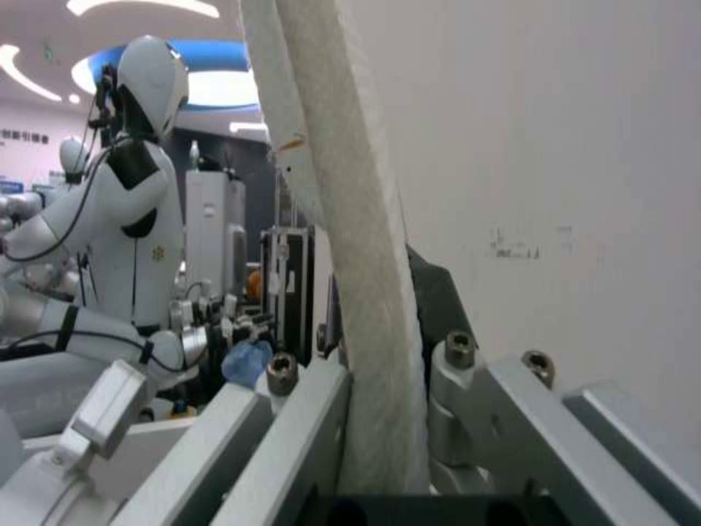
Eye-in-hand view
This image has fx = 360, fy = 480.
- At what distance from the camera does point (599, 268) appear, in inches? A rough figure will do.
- 21 inches.
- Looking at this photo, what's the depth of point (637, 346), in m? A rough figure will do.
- 0.49 metres.
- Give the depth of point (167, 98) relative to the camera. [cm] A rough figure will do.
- 97 centimetres.
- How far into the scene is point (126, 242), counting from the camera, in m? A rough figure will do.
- 0.87 metres.
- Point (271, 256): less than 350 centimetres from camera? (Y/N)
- Y.
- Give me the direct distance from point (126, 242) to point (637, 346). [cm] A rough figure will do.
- 103 centimetres.
